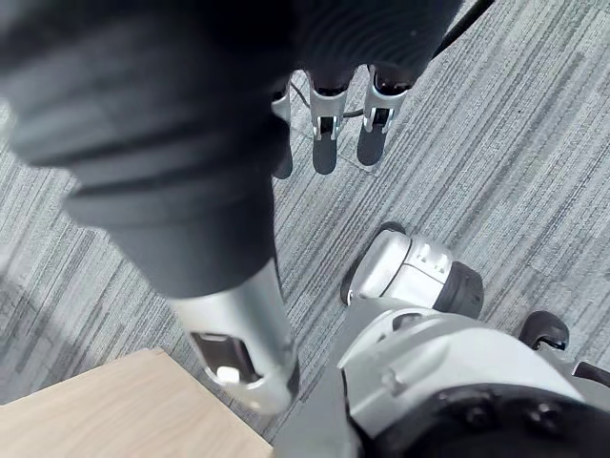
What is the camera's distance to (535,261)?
1.680ft

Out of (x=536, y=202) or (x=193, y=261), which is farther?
(x=536, y=202)

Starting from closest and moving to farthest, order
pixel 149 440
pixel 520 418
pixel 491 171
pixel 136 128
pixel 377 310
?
1. pixel 136 128
2. pixel 520 418
3. pixel 377 310
4. pixel 149 440
5. pixel 491 171

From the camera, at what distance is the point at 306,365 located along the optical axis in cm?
59.9

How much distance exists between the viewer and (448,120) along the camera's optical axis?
556 millimetres

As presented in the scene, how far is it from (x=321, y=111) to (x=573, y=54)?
0.665 metres

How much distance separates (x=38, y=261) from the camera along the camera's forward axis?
0.783 m

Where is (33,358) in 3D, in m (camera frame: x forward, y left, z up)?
(0.772, 0.702, -0.320)

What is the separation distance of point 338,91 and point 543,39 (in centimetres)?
65.5

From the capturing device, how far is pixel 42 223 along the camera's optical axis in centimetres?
78.6

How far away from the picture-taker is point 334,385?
0.091m

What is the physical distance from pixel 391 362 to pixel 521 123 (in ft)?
2.067

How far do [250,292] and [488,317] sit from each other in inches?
23.54

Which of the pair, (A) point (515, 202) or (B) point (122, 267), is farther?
(B) point (122, 267)

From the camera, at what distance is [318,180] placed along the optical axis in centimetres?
61.0

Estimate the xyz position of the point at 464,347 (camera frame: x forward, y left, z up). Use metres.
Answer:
(0.091, -0.053, -0.034)

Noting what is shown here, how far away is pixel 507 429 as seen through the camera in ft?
0.225

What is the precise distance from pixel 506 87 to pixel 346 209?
1.206 feet

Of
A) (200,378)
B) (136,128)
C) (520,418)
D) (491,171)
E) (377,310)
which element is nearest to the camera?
(136,128)

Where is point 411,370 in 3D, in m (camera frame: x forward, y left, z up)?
(0.089, -0.036, -0.040)

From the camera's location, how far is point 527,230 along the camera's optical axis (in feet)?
1.696

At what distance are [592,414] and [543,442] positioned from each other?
0.57 inches

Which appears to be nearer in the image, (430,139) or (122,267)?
(430,139)
